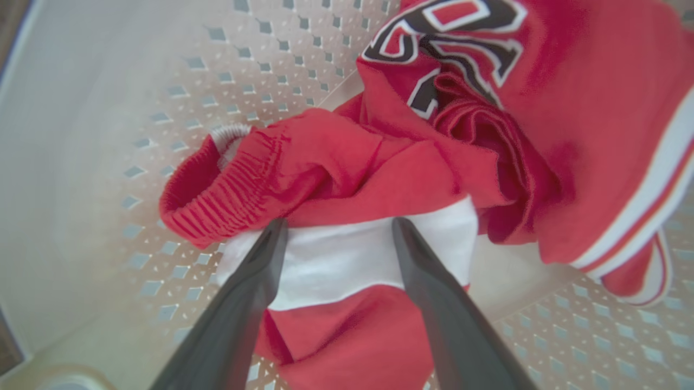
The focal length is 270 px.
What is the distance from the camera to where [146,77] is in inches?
3.68

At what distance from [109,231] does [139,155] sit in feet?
0.125

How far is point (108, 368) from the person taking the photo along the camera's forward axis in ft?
0.337

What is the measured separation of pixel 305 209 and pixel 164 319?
98 mm

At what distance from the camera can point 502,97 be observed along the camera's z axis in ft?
0.299

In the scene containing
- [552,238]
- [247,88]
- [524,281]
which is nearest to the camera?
[552,238]

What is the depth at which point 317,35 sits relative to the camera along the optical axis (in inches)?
5.14

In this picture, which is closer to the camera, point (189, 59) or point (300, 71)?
point (189, 59)

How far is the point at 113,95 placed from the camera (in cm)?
9.1

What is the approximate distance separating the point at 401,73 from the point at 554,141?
0.203 ft

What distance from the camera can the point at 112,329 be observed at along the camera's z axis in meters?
0.111

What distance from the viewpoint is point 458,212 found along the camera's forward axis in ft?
0.336

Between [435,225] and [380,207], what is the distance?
2.2 centimetres

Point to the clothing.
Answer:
[347,259]

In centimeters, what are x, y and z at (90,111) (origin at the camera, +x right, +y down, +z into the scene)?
(-8.9, -2.7, 8.9)

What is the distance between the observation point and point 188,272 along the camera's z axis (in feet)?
0.481

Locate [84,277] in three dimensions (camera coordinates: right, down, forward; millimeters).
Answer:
(-111, 38, 108)

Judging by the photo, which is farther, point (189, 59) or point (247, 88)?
point (247, 88)
